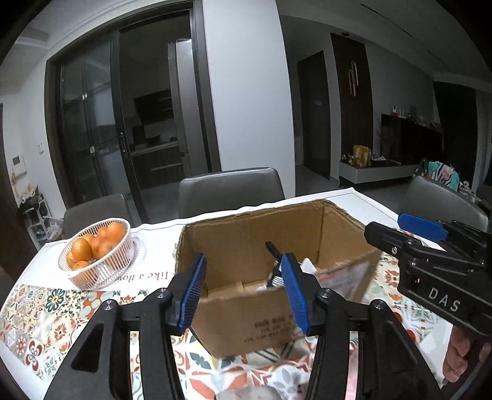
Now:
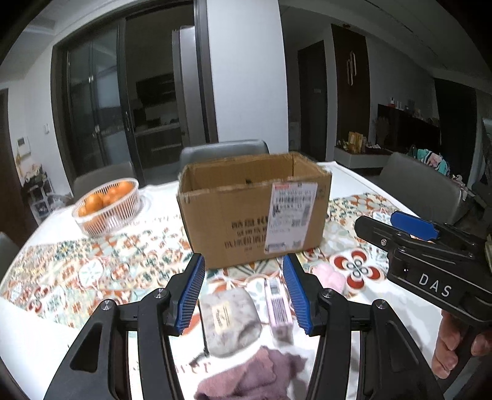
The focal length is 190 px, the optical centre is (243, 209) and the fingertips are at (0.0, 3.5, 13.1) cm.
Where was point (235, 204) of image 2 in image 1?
[260, 304]
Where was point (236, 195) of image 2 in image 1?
[261, 297]
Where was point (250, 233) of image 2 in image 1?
[278, 327]
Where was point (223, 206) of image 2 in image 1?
[245, 307]
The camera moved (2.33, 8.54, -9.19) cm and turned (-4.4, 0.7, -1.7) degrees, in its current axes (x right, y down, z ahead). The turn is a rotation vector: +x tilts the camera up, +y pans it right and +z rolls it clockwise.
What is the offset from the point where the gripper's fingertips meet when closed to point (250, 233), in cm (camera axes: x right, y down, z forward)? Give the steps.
Match in image 1: (278, 327)
Lens distortion: too large to triangulate
Depth by eye ≈ 28.6 cm
Right of the camera = (x - centre x) · depth / focal length = (250 - 243) · 28.6 / 190 = 1.1 cm
Down from the camera = (y - centre y) · depth / focal length = (233 - 209) · 28.6 / 190 = 3.6 cm
Offset = (right, down, depth) - fingertips = (1.1, 3.6, 28.6) - (0.0, 3.5, 13.1) = (1.1, 0.1, 15.5) cm
Between the fingers? no
